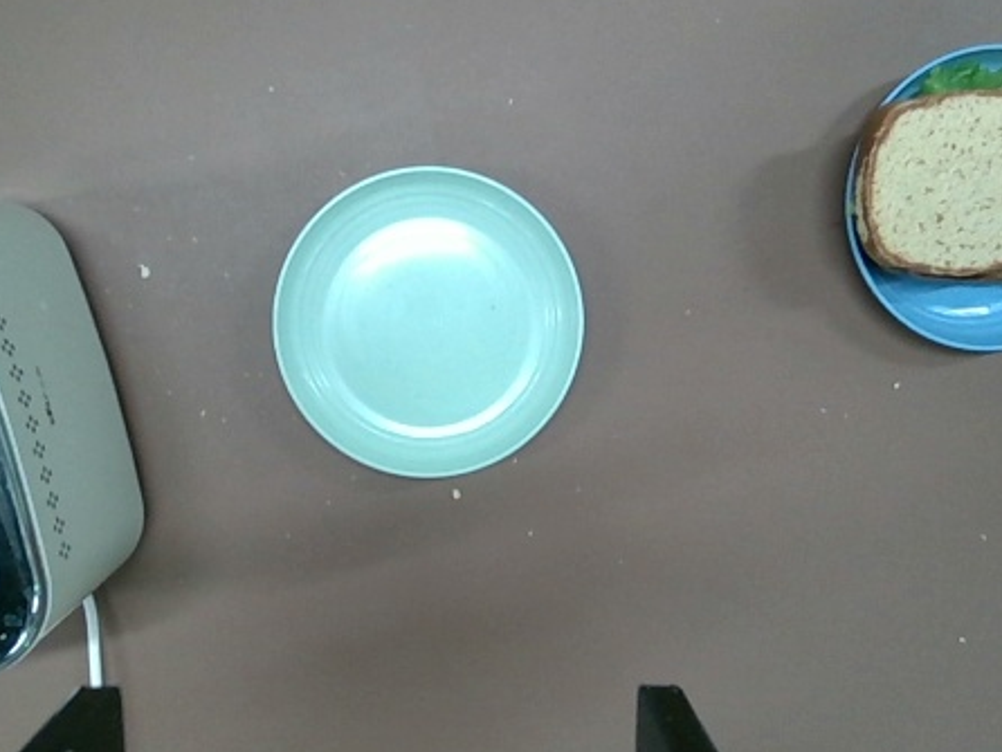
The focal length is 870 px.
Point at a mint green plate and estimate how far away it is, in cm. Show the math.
Location: (427, 322)
Edges: (319, 213), (536, 430)
Size in the image = √((536 - 319)² + (430 - 213)²) = 307 px
Physical size ≈ 19.7 cm
Depth = focal length · physical size / size in the image = 870 · 19.7 / 307 = 55.8 cm
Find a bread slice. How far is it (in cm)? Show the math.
Location: (967, 176)
Edges: (962, 276), (983, 91)
Size in the image = √((983 - 962)² + (276 - 91)²) = 186 px
Physical size ≈ 11.1 cm
Depth = focal length · physical size / size in the image = 870 · 11.1 / 186 = 51.9 cm
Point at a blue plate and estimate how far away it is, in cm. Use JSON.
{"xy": [967, 315], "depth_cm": 58.4}
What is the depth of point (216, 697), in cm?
59.7
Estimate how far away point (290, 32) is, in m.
0.56
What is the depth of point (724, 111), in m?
0.57
